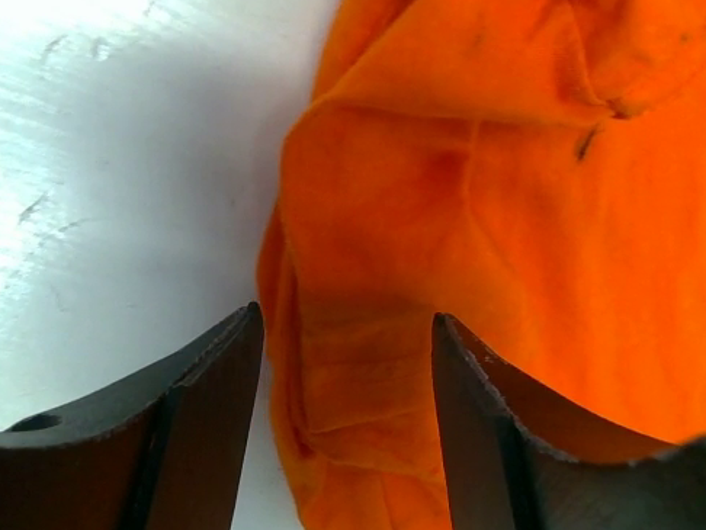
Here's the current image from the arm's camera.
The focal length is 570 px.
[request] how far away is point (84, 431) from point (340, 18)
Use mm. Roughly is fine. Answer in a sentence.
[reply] The real-world distance between point (340, 18) and point (84, 431) is approximately 123 mm.
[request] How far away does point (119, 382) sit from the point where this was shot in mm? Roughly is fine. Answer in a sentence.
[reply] The range from the camera to point (119, 382) is 96 mm.
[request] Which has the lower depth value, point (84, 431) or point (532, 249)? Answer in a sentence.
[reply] Of the two, point (84, 431) and point (532, 249), the one nearest the camera is point (84, 431).
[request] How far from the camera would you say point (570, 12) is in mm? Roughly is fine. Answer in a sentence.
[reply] Point (570, 12) sits 133 mm from the camera.
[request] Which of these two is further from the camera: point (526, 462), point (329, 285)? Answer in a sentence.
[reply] Between point (526, 462) and point (329, 285), the object deeper in the scene is point (329, 285).
